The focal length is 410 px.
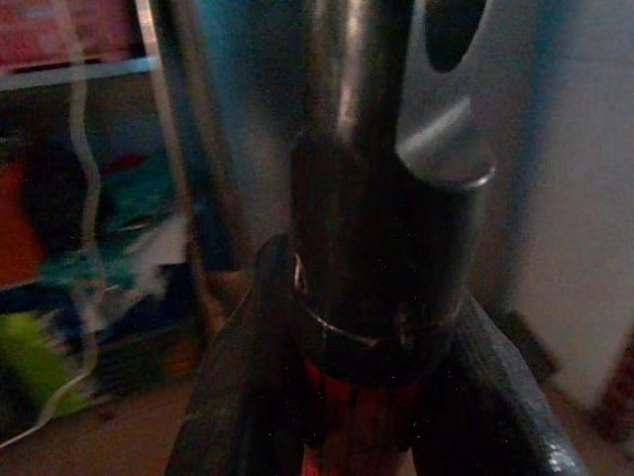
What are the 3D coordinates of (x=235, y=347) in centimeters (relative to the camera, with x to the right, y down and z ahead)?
(-1.3, 1.7, 6.2)

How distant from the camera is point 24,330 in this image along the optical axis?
85.1 centimetres

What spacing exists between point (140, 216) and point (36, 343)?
348 millimetres

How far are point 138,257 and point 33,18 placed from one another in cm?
42.3

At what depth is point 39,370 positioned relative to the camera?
0.898 meters

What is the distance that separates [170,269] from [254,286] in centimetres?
100.2

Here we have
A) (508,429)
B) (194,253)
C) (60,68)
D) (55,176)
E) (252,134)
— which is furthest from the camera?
(194,253)

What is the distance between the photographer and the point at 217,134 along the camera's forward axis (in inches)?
22.78

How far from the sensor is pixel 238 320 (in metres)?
0.067

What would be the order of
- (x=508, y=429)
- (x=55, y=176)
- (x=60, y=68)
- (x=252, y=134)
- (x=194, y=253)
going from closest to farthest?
(x=508, y=429), (x=252, y=134), (x=60, y=68), (x=55, y=176), (x=194, y=253)

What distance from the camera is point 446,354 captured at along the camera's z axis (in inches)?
2.43

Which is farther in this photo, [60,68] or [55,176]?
[55,176]

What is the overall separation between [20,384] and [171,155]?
0.623 m

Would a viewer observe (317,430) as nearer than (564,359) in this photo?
Yes

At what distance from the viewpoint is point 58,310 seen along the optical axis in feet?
2.878

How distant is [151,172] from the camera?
951mm

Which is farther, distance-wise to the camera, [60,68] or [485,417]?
[60,68]

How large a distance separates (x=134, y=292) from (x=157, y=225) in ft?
0.527

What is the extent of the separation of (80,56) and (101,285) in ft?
1.339

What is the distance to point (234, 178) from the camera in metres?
0.608

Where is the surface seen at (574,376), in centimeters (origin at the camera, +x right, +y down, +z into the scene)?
(58.4, 31.6, 91.2)

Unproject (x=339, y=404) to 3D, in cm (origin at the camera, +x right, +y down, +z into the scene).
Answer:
(0.3, 2.6, 6.3)

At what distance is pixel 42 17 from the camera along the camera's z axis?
638 mm
